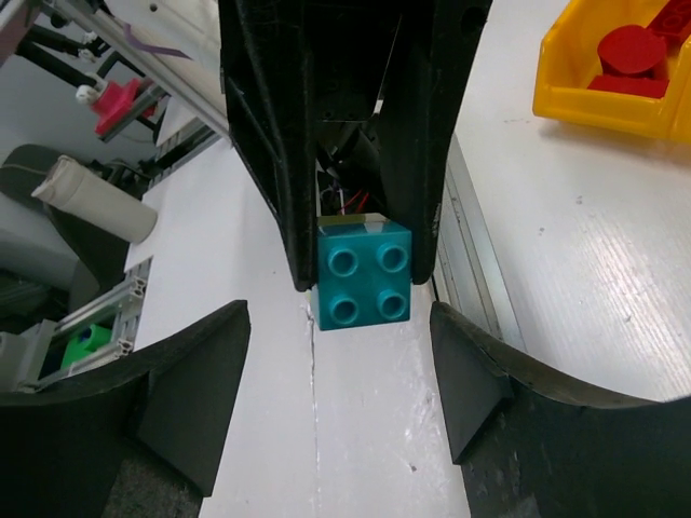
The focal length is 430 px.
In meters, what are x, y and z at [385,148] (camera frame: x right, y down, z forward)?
(0.012, -0.040, 0.158)

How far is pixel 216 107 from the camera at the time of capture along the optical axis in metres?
0.720

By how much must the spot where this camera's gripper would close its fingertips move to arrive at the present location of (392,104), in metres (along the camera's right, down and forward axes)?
(0.019, -0.073, 0.000)

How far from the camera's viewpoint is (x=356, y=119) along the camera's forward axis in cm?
18.2

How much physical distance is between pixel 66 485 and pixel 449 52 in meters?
0.128

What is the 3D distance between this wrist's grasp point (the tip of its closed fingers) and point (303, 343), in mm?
346

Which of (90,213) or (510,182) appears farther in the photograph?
(90,213)

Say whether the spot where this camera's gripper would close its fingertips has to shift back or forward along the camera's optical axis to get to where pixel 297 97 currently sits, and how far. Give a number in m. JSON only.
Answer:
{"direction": "back", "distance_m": 0.034}

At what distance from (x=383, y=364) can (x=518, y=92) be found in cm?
33.0

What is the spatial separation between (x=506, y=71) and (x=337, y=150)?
225mm

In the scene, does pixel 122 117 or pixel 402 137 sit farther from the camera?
pixel 122 117

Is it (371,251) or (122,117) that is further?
(122,117)

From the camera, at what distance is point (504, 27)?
0.528 m

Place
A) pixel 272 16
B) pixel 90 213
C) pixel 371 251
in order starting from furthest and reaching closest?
1. pixel 90 213
2. pixel 371 251
3. pixel 272 16

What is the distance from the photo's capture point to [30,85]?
208.8 centimetres

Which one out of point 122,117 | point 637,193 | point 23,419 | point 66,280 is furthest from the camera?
point 66,280

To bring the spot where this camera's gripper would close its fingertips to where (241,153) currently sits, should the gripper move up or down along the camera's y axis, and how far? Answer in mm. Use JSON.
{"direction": "up", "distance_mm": 58}

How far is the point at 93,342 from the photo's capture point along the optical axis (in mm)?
727

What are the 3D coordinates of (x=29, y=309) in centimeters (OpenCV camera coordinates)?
(-200.5, 32.8, 258.0)

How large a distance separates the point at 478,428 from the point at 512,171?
383mm

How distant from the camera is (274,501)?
41.1cm

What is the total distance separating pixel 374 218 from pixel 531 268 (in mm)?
262

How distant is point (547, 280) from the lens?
14.02 inches

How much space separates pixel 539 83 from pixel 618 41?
7.4 centimetres

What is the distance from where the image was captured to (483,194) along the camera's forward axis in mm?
432

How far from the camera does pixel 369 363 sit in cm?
41.6

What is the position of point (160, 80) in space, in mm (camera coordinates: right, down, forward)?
(-312, -282, 673)
